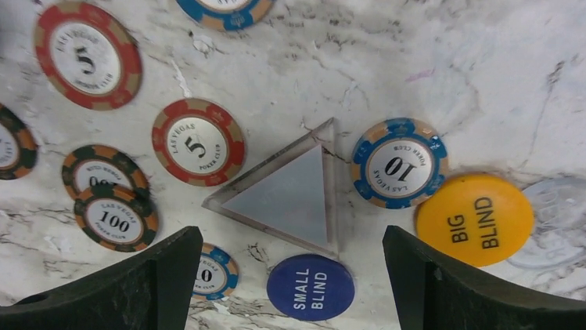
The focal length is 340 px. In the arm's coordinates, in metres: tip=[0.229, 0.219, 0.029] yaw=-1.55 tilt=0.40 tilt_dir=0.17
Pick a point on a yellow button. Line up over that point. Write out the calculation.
Yellow button: pixel (475, 219)
Spot straight below the gripper: (296, 214)
Error right in the image ≈ 0.081 m
Error up in the image ≈ 0.003 m
Image right, in the arm's axes = (cos(yaw), sin(yaw)) = (cos(-1.55), sin(-1.55)) = (0.021, -1.000)
Image up, in the arm's axes = (-sin(yaw), cos(yaw)) = (1.000, 0.021)
Move = error right · image right + error up · image up = 0.081 · (0.021, -1.000) + 0.003 · (1.000, 0.021) = (0.005, -0.081) m
Target = tip + move = (0.229, 0.219) + (0.005, -0.081) = (0.234, 0.138) m
Distance to move = √(0.005² + (-0.081)²) = 0.081 m
Lined up to begin with (within 0.02 m)? 0.081 ≥ 0.02, so no
